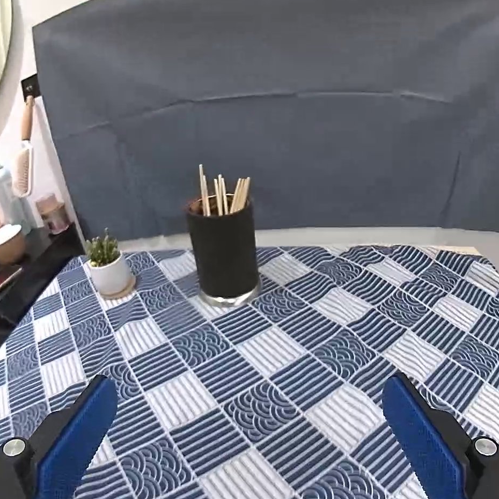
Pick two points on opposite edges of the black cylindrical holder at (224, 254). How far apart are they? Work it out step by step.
Real size ~ 9.8 cm
Edges: (193, 254), (255, 248)
Size in pixels = sqrt((255 - 193)**2 + (254 - 248)**2) = 62 px
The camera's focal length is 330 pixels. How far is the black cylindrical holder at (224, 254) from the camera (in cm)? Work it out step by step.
Depth = focal length * real size / size in pixels = 330 * 9.8 / 62 = 52.2 cm
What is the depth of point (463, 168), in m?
0.587
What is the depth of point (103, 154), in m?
0.668
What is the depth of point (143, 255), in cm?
70.8
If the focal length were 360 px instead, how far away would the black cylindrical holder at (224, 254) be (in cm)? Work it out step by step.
Depth = focal length * real size / size in pixels = 360 * 9.8 / 62 = 56.9 cm
